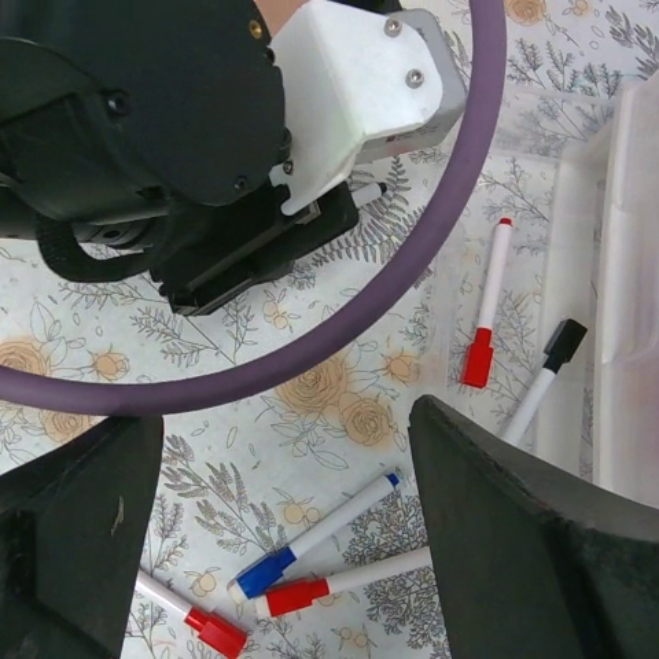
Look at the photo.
<question>The red marker near [478, 364] is the target. Which way does the red-capped marker near [212, 623] have to move in the image to reach it, right or left?</question>
<answer>right</answer>
<question>As the camera sees it, how much left or right, up or down, and forward or back does the white marker near [567, 337] need to travel to get to the red marker near [478, 364]? No need to be exact.</question>
<answer>left by 54 mm / down by 16 mm / back by 5 mm</answer>
<question>In screen terms, is the red-capped marker near [212, 623] up or down from the white marker near [567, 337]?</question>
<answer>down</answer>
